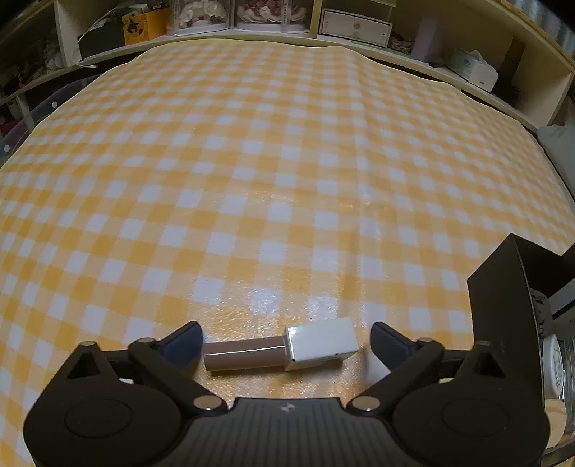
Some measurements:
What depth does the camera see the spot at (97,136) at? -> 9.5 inches.
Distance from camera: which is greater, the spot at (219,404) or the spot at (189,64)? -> The spot at (189,64).
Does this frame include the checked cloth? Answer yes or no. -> Yes.
